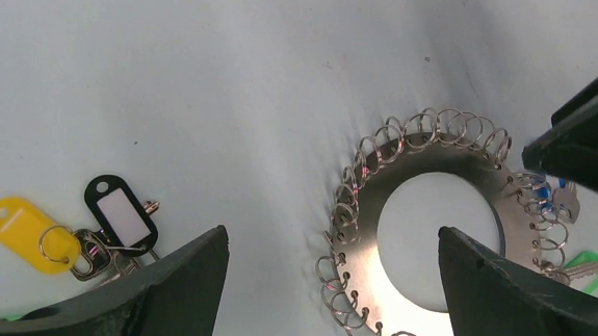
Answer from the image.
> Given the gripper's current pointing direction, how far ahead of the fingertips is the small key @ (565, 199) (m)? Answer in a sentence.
The forward distance from the fingertips along the tool axis to the small key @ (565, 199) is 0.092 metres.
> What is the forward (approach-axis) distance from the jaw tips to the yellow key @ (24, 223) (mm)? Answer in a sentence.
The axial distance from the jaws to the yellow key @ (24, 223) is 32 millimetres.
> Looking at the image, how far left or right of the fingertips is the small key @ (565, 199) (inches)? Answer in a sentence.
The sideways correction needed to align the end effector with the small key @ (565, 199) is 6.4 inches right.
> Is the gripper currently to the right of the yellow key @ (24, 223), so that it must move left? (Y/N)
Y.
